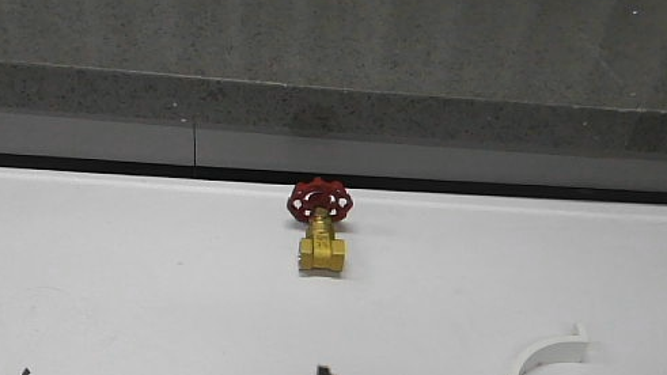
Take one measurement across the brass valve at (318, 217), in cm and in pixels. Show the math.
True size ~ 7.2 cm
Opposite edges: (317, 269), (320, 179)
Apparent size = sqrt((320 - 317)**2 + (269 - 179)**2) = 90 px
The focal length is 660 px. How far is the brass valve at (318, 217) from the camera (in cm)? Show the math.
Distance from the camera = focal length * true size / apparent size = 660 * 7.2 / 90 = 52.8 cm
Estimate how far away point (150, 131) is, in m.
0.566
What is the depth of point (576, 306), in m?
0.506
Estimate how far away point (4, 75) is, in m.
0.522
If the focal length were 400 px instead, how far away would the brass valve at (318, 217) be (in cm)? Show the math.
Distance from the camera = focal length * true size / apparent size = 400 * 7.2 / 90 = 32.0 cm
